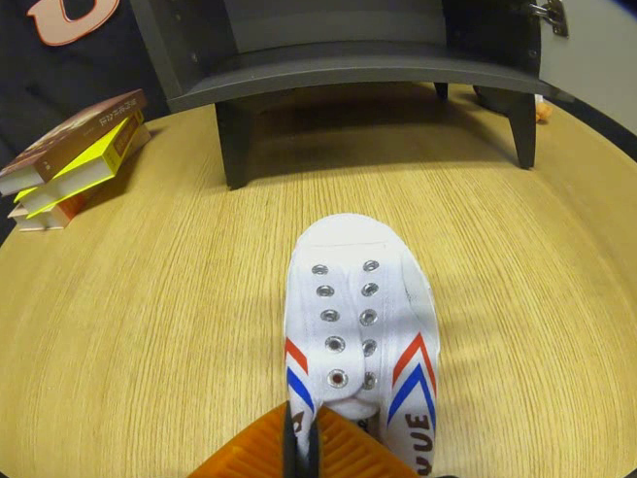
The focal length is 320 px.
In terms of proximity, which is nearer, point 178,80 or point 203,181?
point 178,80

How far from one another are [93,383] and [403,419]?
212 millimetres

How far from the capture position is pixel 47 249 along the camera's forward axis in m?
0.298

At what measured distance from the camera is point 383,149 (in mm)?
342

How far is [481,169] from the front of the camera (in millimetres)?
302

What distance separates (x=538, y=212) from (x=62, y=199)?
0.534m

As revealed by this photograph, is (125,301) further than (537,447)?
Yes

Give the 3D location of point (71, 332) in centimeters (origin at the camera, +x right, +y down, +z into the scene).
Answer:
(-21.2, 8.4, 20.1)

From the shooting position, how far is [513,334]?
168 millimetres

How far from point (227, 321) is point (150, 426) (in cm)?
9.9

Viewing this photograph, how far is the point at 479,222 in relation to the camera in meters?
0.245

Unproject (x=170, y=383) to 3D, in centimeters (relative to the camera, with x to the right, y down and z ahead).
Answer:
(-9.4, 10.2, 16.6)

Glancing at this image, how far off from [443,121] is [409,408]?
0.414 m

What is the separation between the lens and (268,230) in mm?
262

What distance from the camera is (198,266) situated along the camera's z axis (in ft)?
0.786

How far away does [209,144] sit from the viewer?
41.1cm

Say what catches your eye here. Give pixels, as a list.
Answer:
- cabinet door (630, 101)
